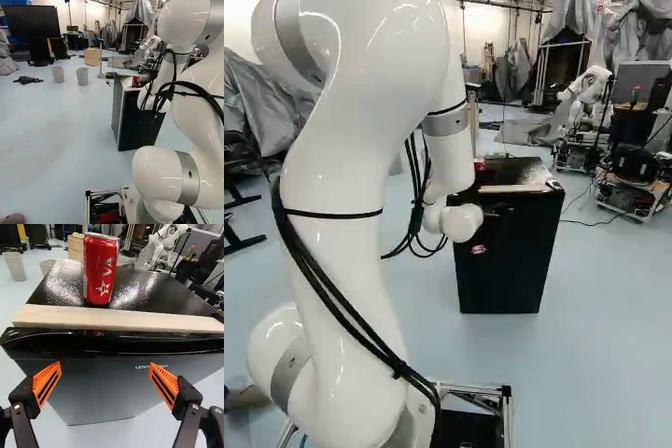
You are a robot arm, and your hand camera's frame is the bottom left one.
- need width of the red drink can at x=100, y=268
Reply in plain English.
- For the red drink can at x=100, y=268, the width is 5.4 cm.
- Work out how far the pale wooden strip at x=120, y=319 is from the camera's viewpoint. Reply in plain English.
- From the viewpoint of this photo, the pale wooden strip at x=120, y=319 is 20.8 cm away.
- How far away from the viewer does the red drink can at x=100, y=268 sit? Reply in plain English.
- In camera coordinates, the red drink can at x=100, y=268 has a depth of 18.5 cm.
